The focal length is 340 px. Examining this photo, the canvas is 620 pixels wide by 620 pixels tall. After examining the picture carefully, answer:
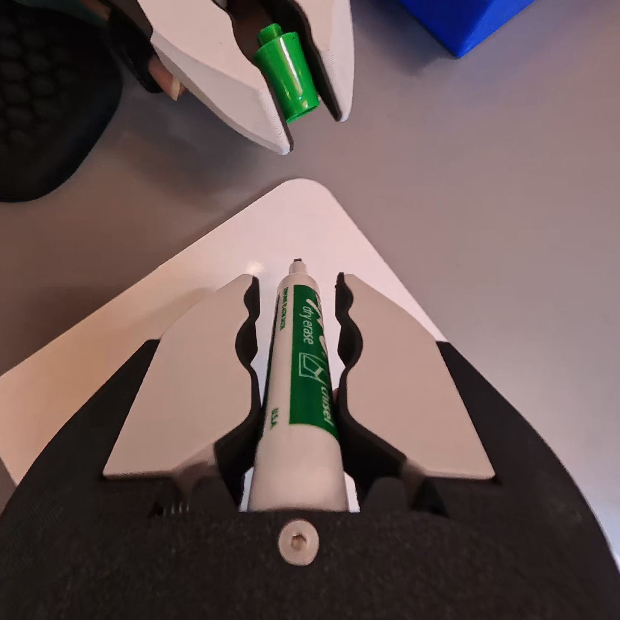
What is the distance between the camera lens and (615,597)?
0.164ft

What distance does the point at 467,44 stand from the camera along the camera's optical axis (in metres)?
0.20

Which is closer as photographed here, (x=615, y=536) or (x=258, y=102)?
(x=258, y=102)

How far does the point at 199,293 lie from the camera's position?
0.20 metres

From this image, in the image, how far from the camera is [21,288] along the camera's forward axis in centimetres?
19.4

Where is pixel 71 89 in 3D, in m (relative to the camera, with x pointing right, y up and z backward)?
(-0.141, 0.131, -0.195)

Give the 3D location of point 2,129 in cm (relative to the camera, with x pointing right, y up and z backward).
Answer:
(-17.7, 10.4, -18.9)

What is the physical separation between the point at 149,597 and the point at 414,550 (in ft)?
0.12

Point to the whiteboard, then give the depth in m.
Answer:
(172,290), 0.195 m

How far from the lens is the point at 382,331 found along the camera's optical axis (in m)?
0.10

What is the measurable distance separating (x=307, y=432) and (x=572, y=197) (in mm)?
232

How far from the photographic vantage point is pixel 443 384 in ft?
0.27

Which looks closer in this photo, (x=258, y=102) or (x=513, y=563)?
(x=513, y=563)

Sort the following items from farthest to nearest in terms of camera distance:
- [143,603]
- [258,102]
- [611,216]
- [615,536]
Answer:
[611,216] → [615,536] → [258,102] → [143,603]

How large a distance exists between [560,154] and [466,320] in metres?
0.12

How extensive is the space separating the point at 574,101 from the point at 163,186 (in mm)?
264

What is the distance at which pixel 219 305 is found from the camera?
0.11 meters

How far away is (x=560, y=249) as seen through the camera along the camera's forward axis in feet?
0.68
